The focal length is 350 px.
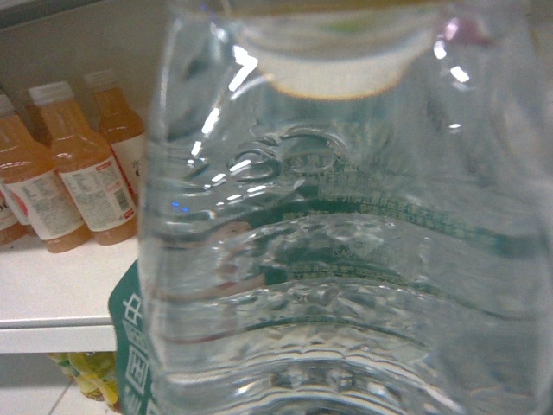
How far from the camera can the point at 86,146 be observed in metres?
0.399

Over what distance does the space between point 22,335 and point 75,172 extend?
0.585 ft

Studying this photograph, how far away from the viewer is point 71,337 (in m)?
0.335

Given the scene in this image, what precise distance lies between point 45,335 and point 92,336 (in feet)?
0.175

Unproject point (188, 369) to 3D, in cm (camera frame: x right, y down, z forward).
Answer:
(-4.1, 6.7, 14.9)

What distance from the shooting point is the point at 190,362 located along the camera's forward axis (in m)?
0.149

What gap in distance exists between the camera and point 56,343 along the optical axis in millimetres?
341

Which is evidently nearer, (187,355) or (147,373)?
(147,373)

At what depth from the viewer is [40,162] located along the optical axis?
414mm

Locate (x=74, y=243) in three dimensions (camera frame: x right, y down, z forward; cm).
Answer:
(-27.6, 3.7, 45.5)

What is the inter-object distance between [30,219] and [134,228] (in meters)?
0.124

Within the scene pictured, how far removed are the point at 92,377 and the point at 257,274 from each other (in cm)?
49.8

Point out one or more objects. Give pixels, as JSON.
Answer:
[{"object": "water bottle", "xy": [346, 259]}]

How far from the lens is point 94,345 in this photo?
0.332 m

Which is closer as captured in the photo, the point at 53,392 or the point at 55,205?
the point at 55,205

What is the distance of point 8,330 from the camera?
0.348m

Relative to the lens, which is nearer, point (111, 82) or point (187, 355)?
point (187, 355)

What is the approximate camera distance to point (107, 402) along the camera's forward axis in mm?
545
